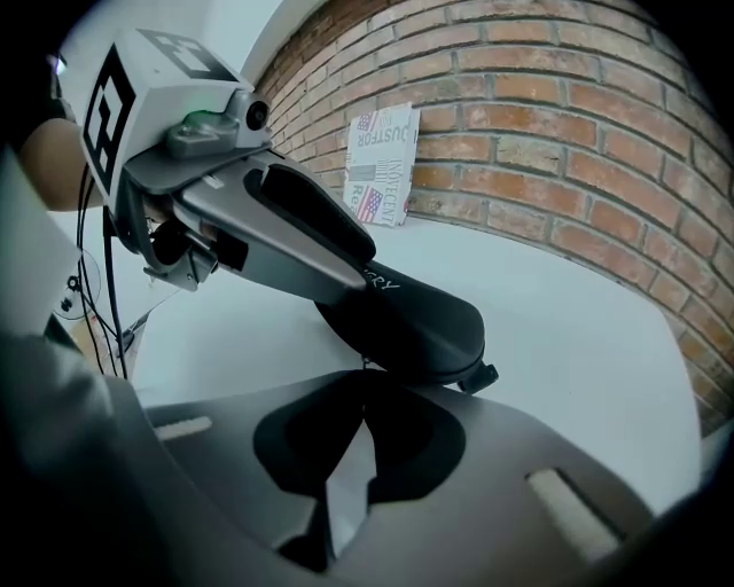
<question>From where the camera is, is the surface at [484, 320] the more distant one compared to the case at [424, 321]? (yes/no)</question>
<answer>yes</answer>
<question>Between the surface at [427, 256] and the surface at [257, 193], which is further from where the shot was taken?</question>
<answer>the surface at [427, 256]</answer>
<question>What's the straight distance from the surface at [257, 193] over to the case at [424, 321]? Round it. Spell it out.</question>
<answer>ten centimetres</answer>
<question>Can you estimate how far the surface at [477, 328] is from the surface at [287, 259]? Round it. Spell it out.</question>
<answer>ten centimetres</answer>
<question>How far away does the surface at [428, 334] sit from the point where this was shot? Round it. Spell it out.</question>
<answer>eight centimetres</answer>
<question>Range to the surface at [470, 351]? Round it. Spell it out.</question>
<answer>eight centimetres</answer>
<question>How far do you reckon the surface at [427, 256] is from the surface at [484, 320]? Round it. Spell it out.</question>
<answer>thirteen centimetres</answer>
